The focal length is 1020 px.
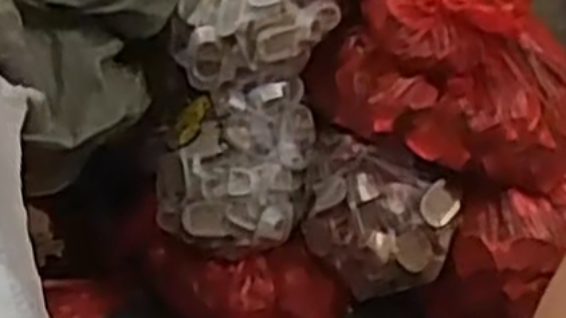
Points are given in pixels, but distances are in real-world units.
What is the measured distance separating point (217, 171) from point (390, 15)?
10.94 inches

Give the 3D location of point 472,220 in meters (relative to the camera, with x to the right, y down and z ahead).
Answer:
(0.239, 0.078, 1.274)

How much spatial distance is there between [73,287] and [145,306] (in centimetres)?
9.5

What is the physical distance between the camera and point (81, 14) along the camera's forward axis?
114.8 centimetres

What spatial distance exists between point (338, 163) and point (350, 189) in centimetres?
5.5

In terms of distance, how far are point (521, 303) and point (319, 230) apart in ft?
0.879

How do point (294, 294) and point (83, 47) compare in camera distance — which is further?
point (294, 294)

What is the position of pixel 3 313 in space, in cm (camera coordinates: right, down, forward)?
(-10.1, 5.6, 38.1)

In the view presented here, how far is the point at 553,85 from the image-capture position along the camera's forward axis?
1299mm

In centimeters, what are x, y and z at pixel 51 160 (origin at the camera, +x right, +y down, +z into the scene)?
(-27.7, 0.1, 125.0)

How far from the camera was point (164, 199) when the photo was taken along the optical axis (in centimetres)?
126.7

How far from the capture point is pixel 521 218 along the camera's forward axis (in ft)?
4.227

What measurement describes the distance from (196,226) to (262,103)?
16.7 centimetres

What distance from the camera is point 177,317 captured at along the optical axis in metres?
1.290

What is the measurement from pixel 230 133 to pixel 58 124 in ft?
0.678

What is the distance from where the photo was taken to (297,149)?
4.172 feet

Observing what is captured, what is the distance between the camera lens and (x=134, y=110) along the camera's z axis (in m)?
1.230

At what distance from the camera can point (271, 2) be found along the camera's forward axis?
120.1 centimetres

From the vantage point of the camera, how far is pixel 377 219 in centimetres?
121.5
